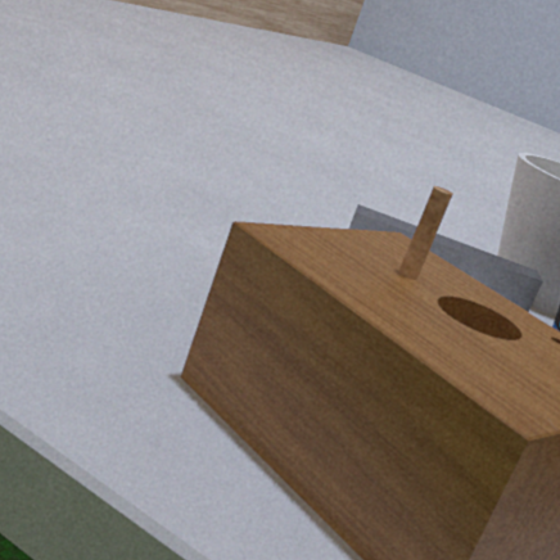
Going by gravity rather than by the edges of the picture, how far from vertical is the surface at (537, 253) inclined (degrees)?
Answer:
12 deg
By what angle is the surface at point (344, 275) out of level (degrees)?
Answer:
0 deg
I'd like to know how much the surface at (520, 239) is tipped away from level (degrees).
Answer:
78 deg
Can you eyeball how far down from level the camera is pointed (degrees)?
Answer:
20 deg
